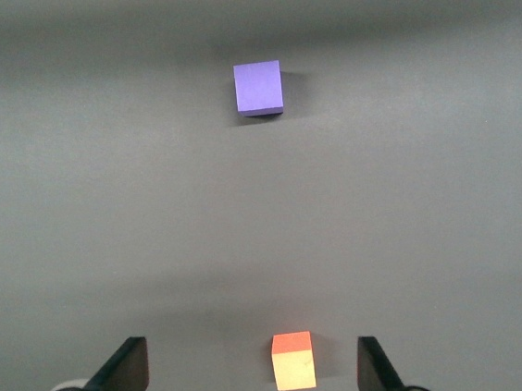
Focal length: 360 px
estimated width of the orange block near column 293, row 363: 2.5 inches.
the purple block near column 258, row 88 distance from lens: 18.9 inches.
